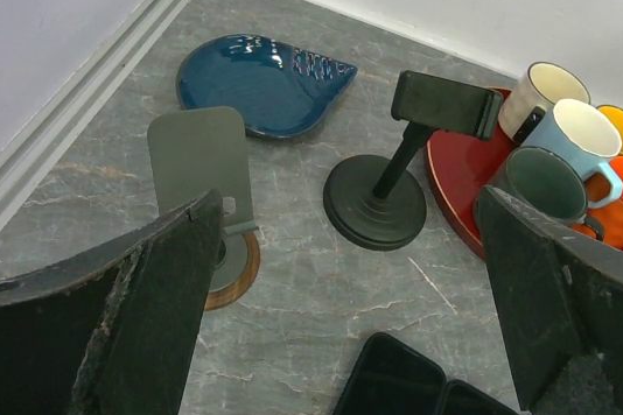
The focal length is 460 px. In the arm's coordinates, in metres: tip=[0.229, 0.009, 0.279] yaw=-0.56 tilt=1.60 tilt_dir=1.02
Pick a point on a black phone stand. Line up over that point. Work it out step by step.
Black phone stand: at (373, 199)
Where the gripper would land: (249, 396)
Gap right in the image ≈ 0.098 m
Gap up in the image ≈ 0.185 m
Image right, in the arm's axes = (cos(yaw), sin(yaw)) = (cos(-0.56), sin(-0.56)) = (0.847, -0.531)
Image up, in the arm's axes = (-sin(yaw), cos(yaw)) = (0.531, 0.847)
Move = gap right · image right + gap up · image up = 0.098 · (0.847, -0.531) + 0.185 · (0.531, 0.847) = (0.181, 0.105) m
New position = tip + move = (0.229, 0.009) + (0.181, 0.105) = (0.410, 0.114) m
Distance to move = √(0.181² + 0.105²) = 0.209 m
Lined up before the move (within 0.02 m)? 0.209 ≥ 0.02, so no
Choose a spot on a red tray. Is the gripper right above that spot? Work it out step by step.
Red tray: at (461, 162)
Where the gripper would land: (249, 396)
Gap right in the image ≈ 0.218 m
Gap up in the image ≈ 0.271 m
Image right, in the arm's axes = (cos(yaw), sin(yaw)) = (cos(-0.56), sin(-0.56)) = (0.847, -0.531)
Image up, in the arm's axes = (-sin(yaw), cos(yaw)) = (0.531, 0.847)
Move = gap right · image right + gap up · image up = 0.218 · (0.847, -0.531) + 0.271 · (0.531, 0.847) = (0.329, 0.114) m
New position = tip + move = (0.229, 0.009) + (0.329, 0.114) = (0.558, 0.123) m
Distance to move = √(0.329² + 0.114²) = 0.348 m
Lined up (within 0.02 m)? 0.348 ≥ 0.02, so no
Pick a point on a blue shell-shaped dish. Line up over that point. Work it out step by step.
Blue shell-shaped dish: at (282, 86)
Where the gripper would land: (249, 396)
Gap right in the image ≈ -0.012 m (as if seen from straight overhead; perspective puts the point's pixel right of the landing spot)
Gap up in the image ≈ 0.326 m
Image right, in the arm's axes = (cos(yaw), sin(yaw)) = (cos(-0.56), sin(-0.56)) = (0.847, -0.531)
Image up, in the arm's axes = (-sin(yaw), cos(yaw)) = (0.531, 0.847)
Move = gap right · image right + gap up · image up = -0.012 · (0.847, -0.531) + 0.326 · (0.531, 0.847) = (0.163, 0.282) m
New position = tip + move = (0.229, 0.009) + (0.163, 0.282) = (0.392, 0.291) m
Distance to move = √(0.163² + 0.282²) = 0.326 m
Lined up before the move (within 0.02 m)? 0.326 ≥ 0.02, so no
